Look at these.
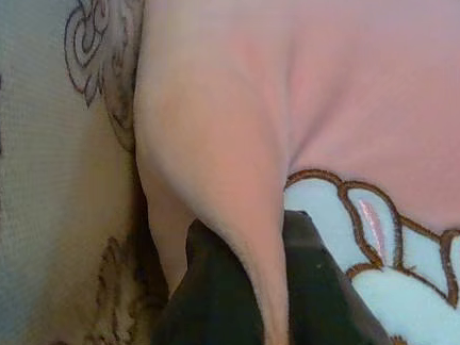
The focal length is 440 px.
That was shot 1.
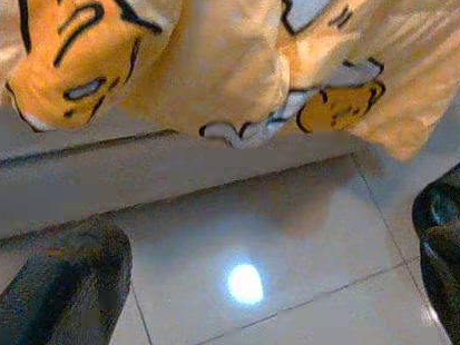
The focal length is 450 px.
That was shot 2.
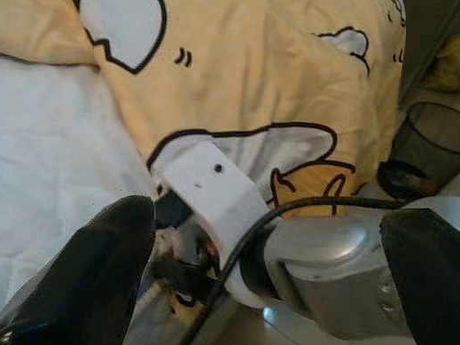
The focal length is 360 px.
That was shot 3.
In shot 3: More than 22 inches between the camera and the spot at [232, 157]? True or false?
false

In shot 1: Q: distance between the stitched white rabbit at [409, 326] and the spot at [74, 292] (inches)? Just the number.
3.2

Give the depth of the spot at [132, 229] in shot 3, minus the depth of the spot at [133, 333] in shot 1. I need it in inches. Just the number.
-1.9

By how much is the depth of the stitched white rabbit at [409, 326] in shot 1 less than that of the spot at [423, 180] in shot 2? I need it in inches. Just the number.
37.6

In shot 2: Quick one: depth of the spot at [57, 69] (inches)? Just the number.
12.2

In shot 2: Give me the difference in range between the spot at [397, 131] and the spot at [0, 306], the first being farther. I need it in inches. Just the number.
24.4

